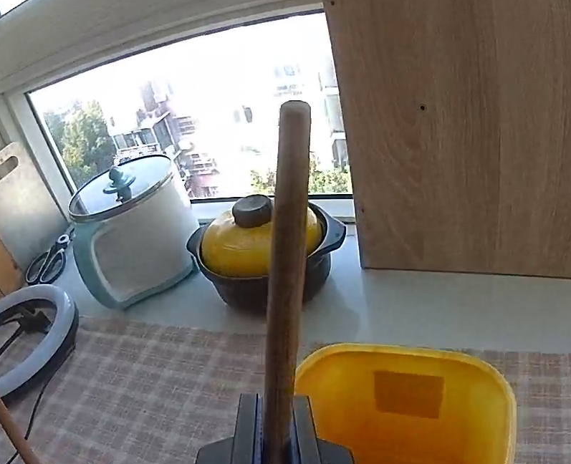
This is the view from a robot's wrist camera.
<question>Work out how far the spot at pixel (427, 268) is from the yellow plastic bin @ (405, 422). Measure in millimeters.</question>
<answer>It comes to 265 mm.</answer>
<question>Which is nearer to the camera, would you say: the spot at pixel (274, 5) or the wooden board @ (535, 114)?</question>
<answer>Pretty sure it's the wooden board @ (535, 114).</answer>
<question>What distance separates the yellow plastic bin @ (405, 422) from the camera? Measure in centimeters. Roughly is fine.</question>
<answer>Somewhere near 31 cm.</answer>
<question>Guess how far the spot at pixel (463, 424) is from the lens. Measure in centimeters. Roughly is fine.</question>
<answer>The depth is 28 cm.</answer>
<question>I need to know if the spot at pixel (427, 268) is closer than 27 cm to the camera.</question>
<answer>Nope</answer>
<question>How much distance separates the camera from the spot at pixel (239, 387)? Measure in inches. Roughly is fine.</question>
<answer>The camera is 18 in from the spot at pixel (239, 387).</answer>
